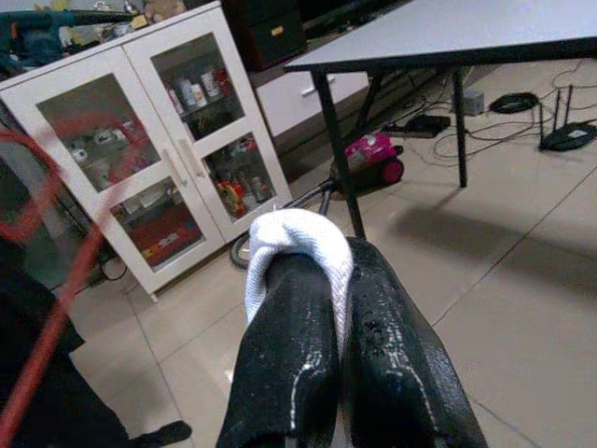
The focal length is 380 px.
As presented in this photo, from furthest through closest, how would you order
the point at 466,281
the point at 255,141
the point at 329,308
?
the point at 255,141
the point at 466,281
the point at 329,308

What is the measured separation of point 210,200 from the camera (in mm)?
1460

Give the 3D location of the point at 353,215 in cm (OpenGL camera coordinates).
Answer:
(15.1, 1.2, -107.2)

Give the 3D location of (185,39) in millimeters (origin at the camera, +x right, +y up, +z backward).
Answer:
(-383, 600, -1257)

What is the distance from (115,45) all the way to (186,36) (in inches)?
8.77

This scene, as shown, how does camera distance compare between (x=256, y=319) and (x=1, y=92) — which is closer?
(x=256, y=319)

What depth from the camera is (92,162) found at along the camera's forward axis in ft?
4.147

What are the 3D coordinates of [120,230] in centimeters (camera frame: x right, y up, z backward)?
(-64.5, -3.8, -135.6)

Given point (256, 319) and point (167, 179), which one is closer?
point (256, 319)

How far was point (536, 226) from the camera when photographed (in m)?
1.109

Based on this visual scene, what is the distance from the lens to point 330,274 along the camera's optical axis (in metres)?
0.073

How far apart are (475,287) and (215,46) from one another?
1.152 meters

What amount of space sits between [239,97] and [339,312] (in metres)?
1.415

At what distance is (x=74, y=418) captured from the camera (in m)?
0.834

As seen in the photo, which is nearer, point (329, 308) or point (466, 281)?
point (329, 308)

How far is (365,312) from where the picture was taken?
65 millimetres

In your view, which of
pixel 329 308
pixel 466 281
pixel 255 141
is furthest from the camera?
pixel 255 141

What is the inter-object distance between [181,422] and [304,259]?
3.623ft

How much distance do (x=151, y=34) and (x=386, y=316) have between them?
4.563 ft

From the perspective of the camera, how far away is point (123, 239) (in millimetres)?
1370

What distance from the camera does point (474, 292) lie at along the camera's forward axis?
1006 millimetres

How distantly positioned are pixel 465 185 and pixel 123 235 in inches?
49.27

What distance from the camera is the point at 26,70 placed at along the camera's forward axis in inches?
45.60
